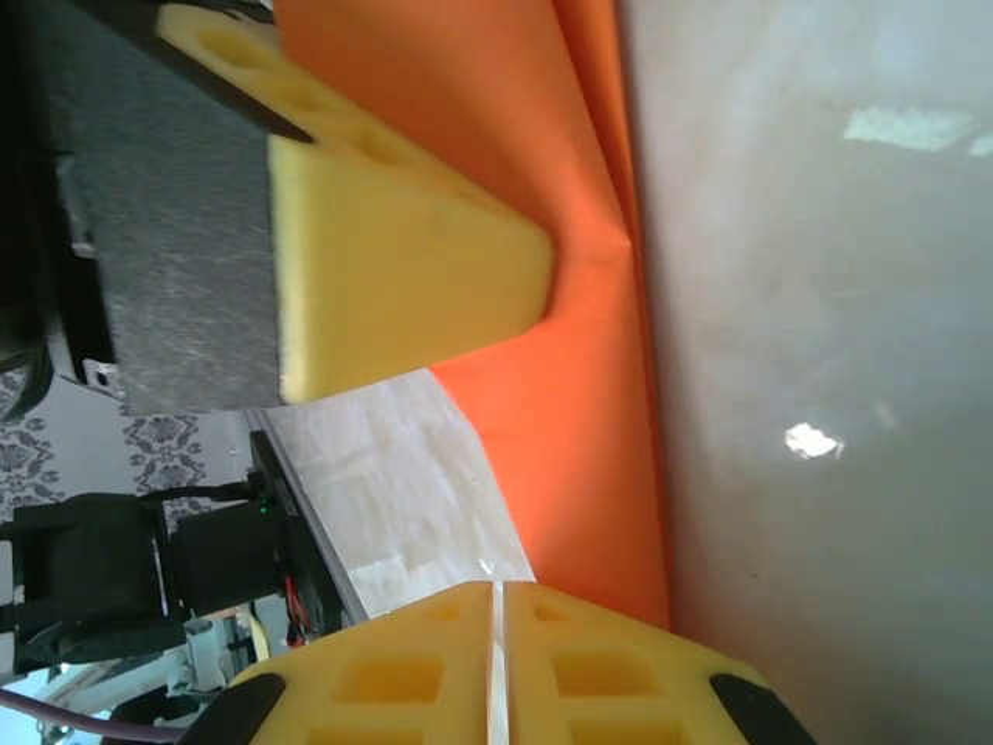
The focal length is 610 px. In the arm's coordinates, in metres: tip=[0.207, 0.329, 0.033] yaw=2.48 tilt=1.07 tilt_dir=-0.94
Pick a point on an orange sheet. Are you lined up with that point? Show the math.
Orange sheet: pixel (508, 89)
Going straight down, the gripper lands at: (564, 588)
Offset right in the picture ≈ 0.000 m
Offset up in the picture ≈ 0.075 m
Picture right, in the arm's axes = (cos(yaw), sin(yaw)) = (cos(2.48), sin(2.48)) = (-0.789, 0.614)
Picture up, in the arm's axes = (-sin(yaw), cos(yaw)) = (-0.614, -0.789)
Move = offset right × picture right + offset up × picture up = 0.000 × (-0.789, 0.614) + 0.075 × (-0.614, -0.789) = (-0.046, -0.059) m
Target = tip + move = (0.207, 0.329) + (-0.046, -0.059) = (0.161, 0.270) m
Distance to move = √((-0.046)² + (-0.059)²) = 0.075 m
Lined up (within 0.02 m)? 0.075 ≥ 0.02, so no
